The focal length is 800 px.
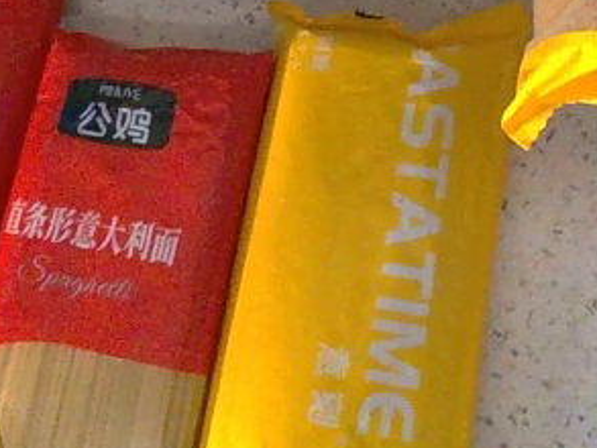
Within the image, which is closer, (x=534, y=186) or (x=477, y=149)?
(x=477, y=149)

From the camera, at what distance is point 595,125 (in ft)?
0.85

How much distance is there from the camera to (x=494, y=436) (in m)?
0.25

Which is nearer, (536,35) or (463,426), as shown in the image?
(536,35)

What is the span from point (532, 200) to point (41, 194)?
6.25 inches

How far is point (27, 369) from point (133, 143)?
76 millimetres

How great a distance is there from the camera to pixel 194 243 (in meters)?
0.25

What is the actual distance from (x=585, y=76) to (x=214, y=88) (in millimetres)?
121

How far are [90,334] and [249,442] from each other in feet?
0.19

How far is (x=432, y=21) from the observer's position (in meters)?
0.27

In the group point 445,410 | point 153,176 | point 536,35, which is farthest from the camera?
point 153,176

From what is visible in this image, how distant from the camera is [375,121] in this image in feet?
0.79

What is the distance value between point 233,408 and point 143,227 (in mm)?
61

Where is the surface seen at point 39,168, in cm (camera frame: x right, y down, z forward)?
(-8.4, -1.9, 26.1)

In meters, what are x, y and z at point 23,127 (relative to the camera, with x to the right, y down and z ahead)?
(-0.094, -0.033, 0.274)

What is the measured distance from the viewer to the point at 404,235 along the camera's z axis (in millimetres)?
233

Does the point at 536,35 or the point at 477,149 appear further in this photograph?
the point at 477,149

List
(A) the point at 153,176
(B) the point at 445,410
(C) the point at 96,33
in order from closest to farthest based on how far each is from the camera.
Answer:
(B) the point at 445,410 → (A) the point at 153,176 → (C) the point at 96,33

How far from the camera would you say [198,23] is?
28.8 centimetres

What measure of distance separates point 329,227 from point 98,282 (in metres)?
0.07

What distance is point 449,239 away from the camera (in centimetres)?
23.4

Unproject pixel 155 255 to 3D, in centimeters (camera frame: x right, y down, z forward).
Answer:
(-4.3, 0.9, 24.8)

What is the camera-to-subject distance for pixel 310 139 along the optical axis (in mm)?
244
